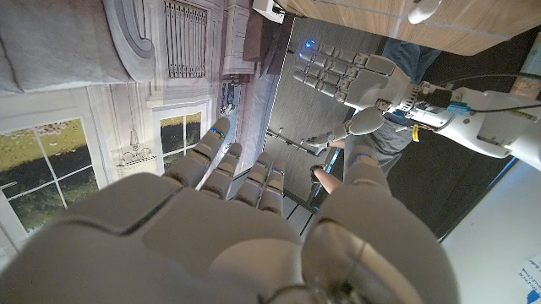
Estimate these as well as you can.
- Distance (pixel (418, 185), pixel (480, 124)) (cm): 169.6
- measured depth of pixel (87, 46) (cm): 42.6
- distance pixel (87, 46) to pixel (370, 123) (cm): 63.5
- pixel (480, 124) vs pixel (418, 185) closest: pixel (480, 124)
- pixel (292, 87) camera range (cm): 183.5
